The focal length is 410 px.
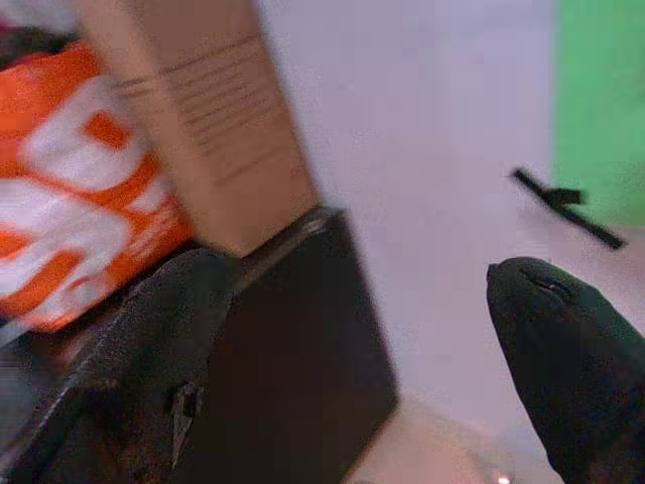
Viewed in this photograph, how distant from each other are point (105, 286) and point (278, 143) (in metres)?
0.351

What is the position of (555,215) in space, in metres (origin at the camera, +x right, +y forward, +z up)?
(0.252, 0.451, 0.032)

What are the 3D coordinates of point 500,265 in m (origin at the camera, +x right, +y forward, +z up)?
(0.039, 0.093, -0.005)

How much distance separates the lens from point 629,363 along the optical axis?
62mm

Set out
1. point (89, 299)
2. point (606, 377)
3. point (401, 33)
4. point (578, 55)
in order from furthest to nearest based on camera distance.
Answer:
point (89, 299), point (401, 33), point (578, 55), point (606, 377)

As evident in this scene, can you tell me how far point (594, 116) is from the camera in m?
0.371

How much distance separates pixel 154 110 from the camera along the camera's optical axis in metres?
0.556

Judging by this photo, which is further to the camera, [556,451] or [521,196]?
[521,196]

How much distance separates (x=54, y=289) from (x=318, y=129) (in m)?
0.455

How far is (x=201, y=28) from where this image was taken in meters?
0.508

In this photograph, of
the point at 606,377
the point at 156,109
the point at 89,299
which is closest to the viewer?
the point at 606,377

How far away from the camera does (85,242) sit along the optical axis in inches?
23.88

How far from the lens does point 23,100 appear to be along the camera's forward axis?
519mm

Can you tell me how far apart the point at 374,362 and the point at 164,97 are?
0.637 meters

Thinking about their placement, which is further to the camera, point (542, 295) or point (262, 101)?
point (262, 101)

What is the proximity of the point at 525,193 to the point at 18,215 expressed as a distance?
2.113ft

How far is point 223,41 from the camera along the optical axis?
0.533 metres

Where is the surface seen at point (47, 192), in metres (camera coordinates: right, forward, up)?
(-0.382, 0.562, 0.072)

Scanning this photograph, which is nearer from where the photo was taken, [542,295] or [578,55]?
[542,295]

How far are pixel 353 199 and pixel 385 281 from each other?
17.7 centimetres

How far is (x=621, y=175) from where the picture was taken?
387 millimetres

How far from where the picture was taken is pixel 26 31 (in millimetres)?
769

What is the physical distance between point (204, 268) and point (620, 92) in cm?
40.1
